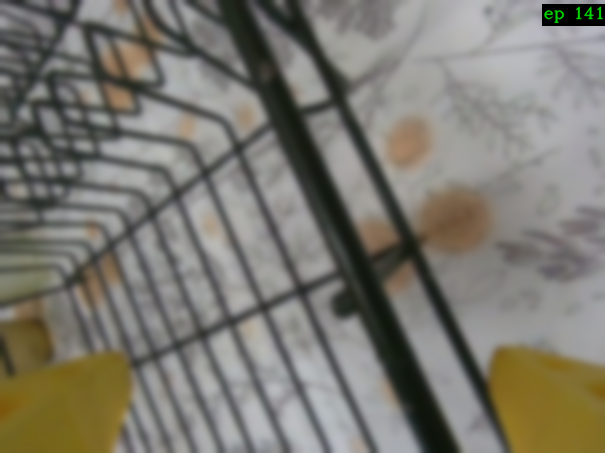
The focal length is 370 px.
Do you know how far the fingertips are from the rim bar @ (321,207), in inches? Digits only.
2.1
